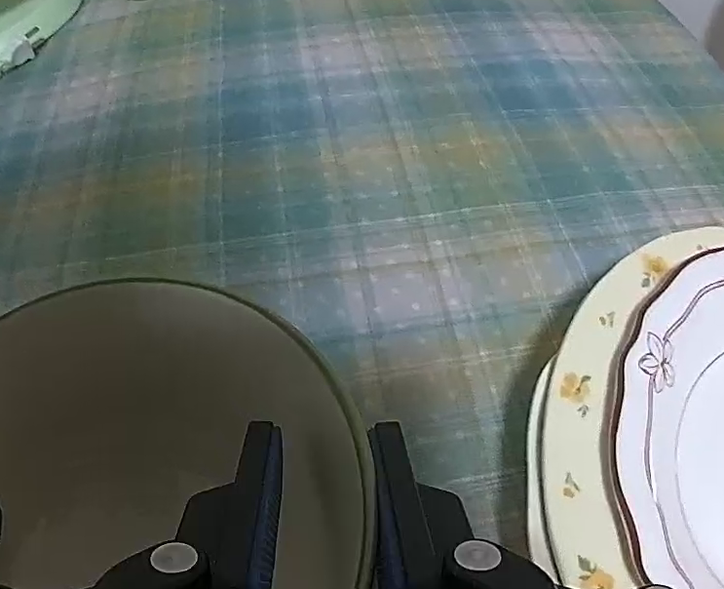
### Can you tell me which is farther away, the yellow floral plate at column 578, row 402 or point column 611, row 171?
Point column 611, row 171 lies farther out.

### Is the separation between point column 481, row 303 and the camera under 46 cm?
yes

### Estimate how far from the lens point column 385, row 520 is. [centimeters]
The camera is 9.2 cm from point column 385, row 520.

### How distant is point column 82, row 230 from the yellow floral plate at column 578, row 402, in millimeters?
It comes to 247 mm.

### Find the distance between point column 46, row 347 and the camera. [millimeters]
144 mm, roughly.

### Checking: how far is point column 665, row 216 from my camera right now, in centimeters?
I'd say 28.6 cm.

